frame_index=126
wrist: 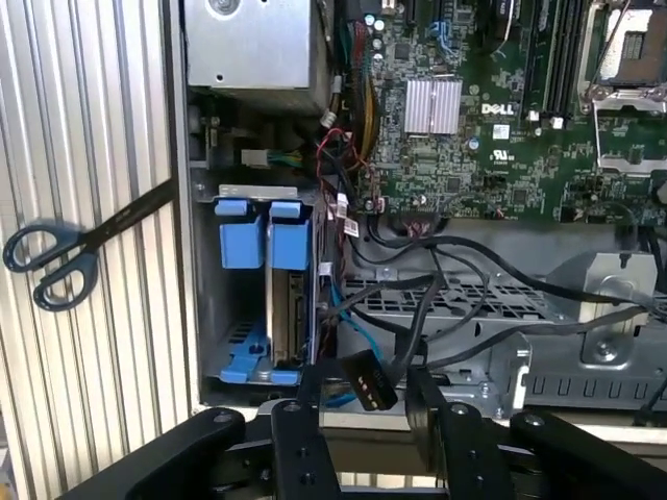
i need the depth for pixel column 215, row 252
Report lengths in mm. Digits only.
272
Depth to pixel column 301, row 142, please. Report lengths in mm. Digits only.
352
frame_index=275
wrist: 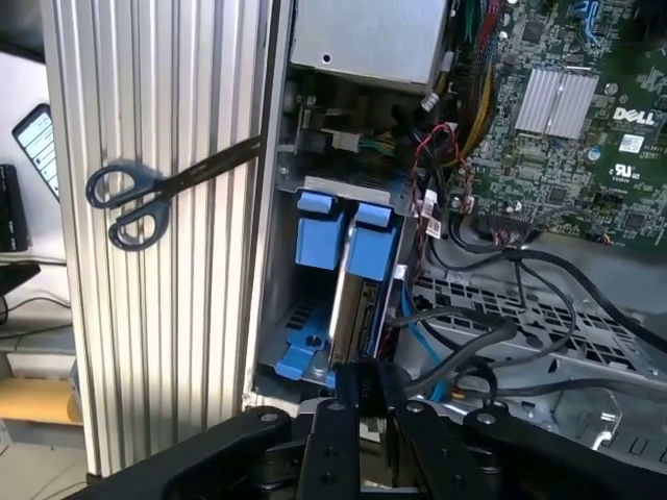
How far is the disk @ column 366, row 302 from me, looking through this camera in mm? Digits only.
232
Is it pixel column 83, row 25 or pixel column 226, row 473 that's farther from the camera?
pixel column 83, row 25
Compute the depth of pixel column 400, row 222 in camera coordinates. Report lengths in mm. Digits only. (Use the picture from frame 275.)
218
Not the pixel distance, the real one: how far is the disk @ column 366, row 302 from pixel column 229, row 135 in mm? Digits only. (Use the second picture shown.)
222
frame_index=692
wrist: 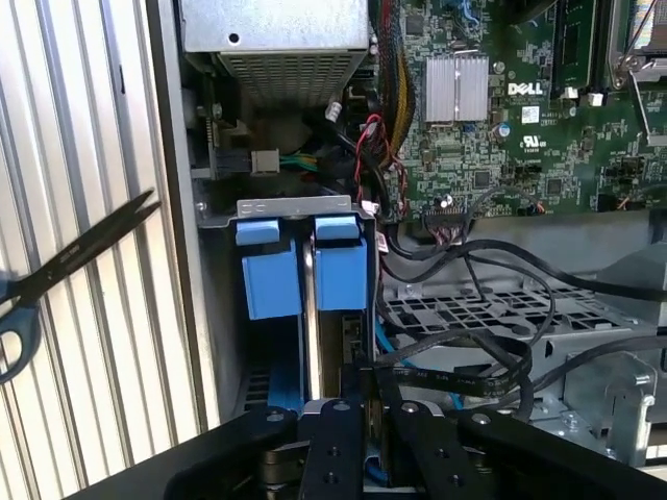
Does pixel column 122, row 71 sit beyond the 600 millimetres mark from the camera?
No
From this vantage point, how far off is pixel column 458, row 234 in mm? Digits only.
310
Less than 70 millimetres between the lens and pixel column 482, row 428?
No
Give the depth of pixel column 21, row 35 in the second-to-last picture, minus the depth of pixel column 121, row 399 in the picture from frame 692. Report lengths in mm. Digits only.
180
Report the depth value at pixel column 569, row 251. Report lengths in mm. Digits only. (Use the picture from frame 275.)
334
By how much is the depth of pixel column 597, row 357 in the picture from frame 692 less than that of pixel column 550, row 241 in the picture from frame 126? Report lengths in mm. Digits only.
151
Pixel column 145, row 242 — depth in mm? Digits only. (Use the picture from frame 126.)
399
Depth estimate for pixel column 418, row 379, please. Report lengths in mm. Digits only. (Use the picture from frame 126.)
135
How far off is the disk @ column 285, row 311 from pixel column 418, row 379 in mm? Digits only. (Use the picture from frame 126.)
131
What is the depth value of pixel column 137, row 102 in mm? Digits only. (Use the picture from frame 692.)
286
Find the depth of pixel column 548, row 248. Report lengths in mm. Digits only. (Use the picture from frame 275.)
336
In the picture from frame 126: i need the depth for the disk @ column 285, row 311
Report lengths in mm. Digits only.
252
